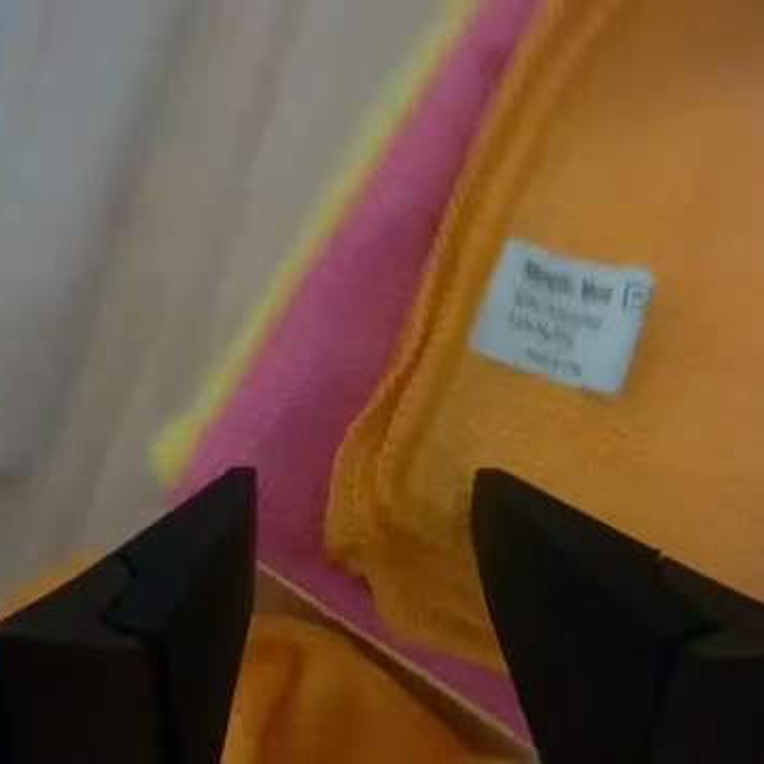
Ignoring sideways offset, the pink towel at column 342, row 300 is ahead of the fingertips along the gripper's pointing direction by 4.2 cm.
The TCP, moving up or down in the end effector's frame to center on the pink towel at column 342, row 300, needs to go 2.4 cm up.
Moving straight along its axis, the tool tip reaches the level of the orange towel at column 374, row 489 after 2.4 cm.
